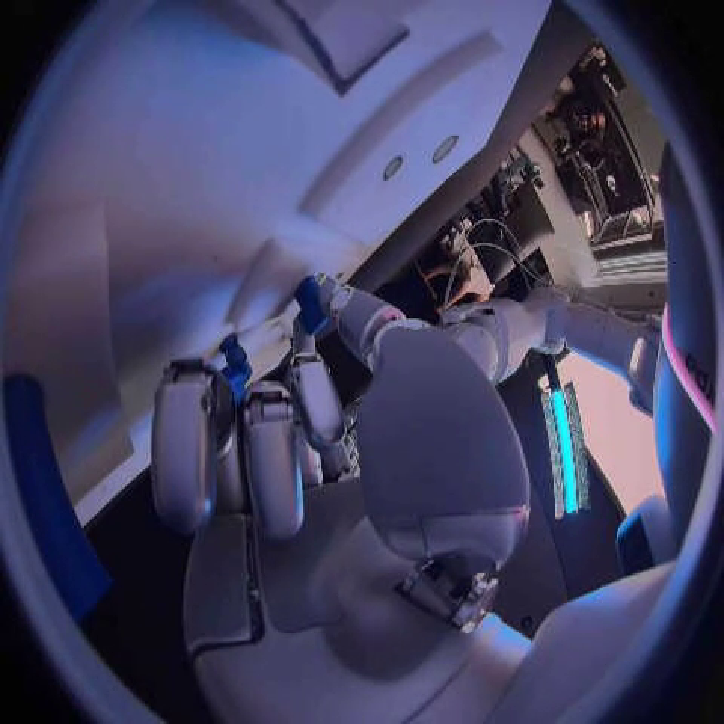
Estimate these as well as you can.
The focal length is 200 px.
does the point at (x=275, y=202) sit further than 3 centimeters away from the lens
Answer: Yep
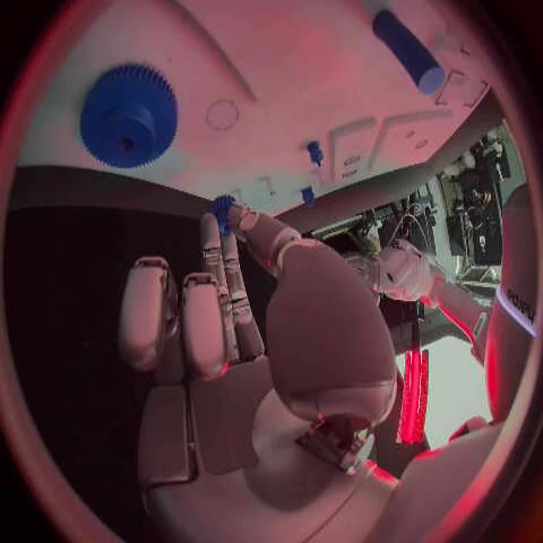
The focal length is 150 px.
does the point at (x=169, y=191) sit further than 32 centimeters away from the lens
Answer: Nope
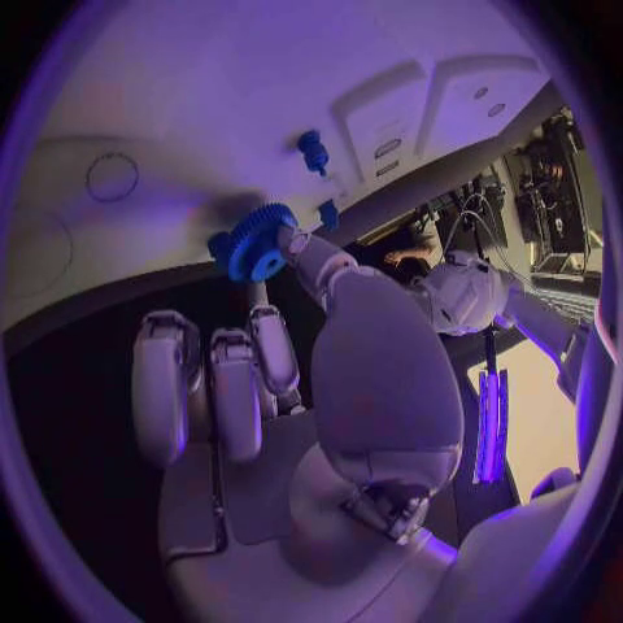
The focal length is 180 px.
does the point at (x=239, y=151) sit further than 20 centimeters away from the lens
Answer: Nope
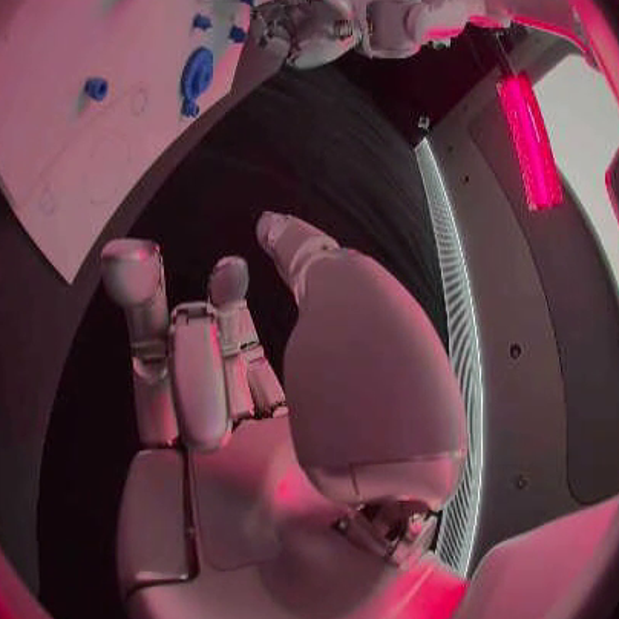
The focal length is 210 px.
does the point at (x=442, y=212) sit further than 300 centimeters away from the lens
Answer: Nope
